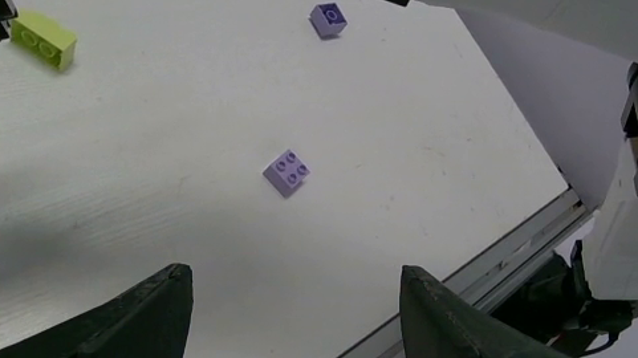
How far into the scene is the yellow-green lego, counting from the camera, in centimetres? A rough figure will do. The camera is 42 centimeters from the yellow-green lego.
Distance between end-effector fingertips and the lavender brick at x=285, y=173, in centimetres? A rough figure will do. 36 centimeters.
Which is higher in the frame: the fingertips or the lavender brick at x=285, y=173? In the frame, the lavender brick at x=285, y=173 appears higher than the fingertips.
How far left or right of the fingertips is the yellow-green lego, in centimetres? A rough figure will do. Best guess: 21 centimeters to the left.
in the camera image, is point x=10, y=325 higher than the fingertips No.
